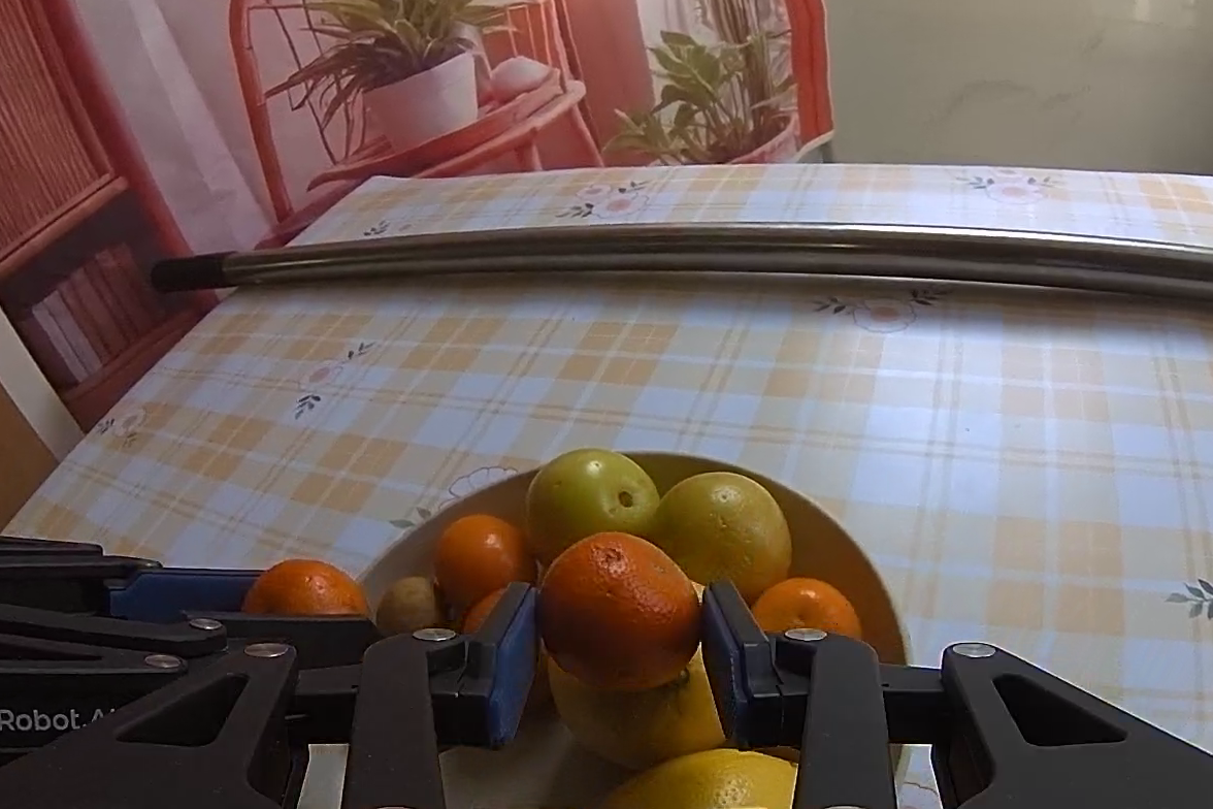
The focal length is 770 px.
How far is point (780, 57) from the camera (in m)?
1.11
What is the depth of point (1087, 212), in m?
0.39
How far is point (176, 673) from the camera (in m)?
0.13
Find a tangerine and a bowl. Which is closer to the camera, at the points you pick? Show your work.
Tangerine: pixel (618, 613), depth ≈ 13.5 cm
Bowl: pixel (544, 772), depth ≈ 22.2 cm
Depths: 13.5 < 22.2
Closer to the camera: tangerine
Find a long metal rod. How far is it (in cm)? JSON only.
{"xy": [1180, 273], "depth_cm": 30.1}
